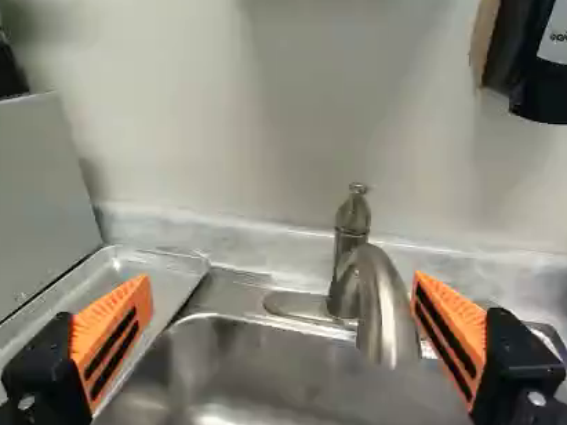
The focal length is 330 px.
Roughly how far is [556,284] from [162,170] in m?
0.683

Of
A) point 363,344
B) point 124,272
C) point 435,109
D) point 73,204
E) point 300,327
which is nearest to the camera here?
point 363,344

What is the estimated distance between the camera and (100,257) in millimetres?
631

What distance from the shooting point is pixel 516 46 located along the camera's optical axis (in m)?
0.352

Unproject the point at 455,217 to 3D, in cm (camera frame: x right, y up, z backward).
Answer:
(27.4, -0.8, -52.8)

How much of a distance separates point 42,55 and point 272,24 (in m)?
0.422

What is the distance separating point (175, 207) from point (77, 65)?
0.297 meters

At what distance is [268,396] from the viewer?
0.552m

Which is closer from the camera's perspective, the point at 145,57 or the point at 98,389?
the point at 98,389

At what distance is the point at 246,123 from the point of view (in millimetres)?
536

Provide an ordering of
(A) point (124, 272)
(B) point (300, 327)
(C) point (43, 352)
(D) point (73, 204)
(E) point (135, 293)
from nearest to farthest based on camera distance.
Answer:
(C) point (43, 352) → (E) point (135, 293) → (B) point (300, 327) → (D) point (73, 204) → (A) point (124, 272)

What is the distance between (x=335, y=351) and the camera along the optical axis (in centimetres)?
49.5

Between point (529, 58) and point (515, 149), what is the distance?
0.157m

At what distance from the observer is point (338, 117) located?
0.498 meters

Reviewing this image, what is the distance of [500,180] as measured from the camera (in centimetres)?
48.6

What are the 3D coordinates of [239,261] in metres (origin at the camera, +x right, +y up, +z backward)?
(-0.084, -0.094, -0.630)

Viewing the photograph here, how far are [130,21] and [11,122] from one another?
0.747 ft

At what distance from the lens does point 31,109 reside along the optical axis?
0.474 meters

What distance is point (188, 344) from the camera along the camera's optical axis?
20.67 inches

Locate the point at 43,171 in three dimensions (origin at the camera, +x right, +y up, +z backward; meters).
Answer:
(-0.375, 0.063, -0.506)

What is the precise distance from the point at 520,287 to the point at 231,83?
1.826 feet

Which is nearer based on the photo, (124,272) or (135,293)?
(135,293)

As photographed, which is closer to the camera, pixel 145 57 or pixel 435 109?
pixel 435 109
